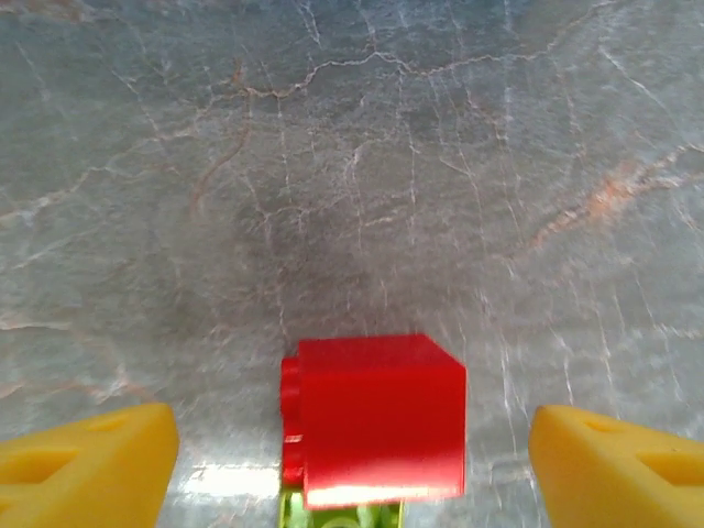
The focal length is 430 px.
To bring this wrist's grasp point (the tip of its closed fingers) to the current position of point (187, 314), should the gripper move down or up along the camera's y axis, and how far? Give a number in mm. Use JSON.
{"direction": "up", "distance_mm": 21}

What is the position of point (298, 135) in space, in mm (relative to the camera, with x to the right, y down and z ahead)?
(-13, -36, 121)

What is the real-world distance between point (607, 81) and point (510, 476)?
0.418 ft

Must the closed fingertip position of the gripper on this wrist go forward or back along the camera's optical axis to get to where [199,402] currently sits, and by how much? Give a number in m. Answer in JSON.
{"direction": "forward", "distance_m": 0.030}

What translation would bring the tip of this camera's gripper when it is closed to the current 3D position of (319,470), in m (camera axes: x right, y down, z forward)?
(-0.007, 0.011, 0.003)

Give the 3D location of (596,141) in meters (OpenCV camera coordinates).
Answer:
(0.077, -0.038, 0.132)

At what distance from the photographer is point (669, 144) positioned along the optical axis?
0.445 ft

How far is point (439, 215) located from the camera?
0.128 meters

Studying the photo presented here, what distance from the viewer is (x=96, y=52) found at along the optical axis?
0.112 m

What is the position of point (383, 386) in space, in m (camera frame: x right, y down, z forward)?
(0.008, 0.027, 0.097)

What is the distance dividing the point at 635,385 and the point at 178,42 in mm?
174

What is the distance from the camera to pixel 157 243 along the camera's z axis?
0.118 metres

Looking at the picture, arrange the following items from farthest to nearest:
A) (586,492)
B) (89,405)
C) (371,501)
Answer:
1. (89,405)
2. (371,501)
3. (586,492)

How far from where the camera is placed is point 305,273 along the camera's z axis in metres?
0.124

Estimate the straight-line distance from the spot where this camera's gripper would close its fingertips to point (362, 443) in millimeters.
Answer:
7

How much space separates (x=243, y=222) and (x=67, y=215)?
0.046 metres

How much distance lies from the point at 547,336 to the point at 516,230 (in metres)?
0.035

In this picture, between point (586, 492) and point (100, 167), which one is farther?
point (100, 167)

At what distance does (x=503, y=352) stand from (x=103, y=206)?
12.3cm

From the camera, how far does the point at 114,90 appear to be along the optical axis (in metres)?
0.113

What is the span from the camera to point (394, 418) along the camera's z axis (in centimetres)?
9.8

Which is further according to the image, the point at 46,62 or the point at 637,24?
the point at 637,24

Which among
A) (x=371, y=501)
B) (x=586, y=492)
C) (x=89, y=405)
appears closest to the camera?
(x=586, y=492)

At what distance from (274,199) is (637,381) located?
13.1 centimetres

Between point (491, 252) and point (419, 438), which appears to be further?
point (491, 252)

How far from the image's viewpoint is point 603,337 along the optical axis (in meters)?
0.138

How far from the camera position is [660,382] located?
0.143m
